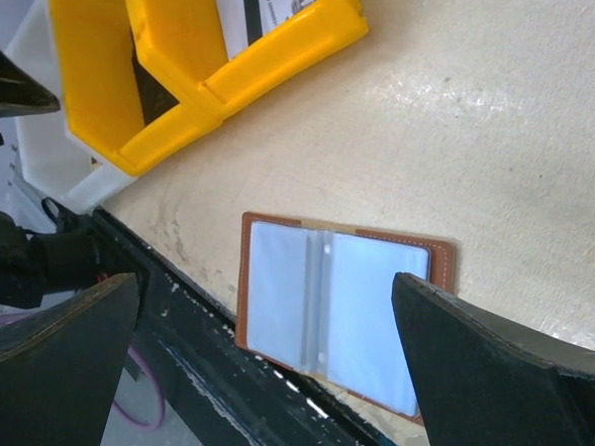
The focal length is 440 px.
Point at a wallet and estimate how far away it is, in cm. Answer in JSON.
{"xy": [320, 268], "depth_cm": 27.8}
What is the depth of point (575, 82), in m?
0.19
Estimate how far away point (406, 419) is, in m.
0.25
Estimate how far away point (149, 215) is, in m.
0.43
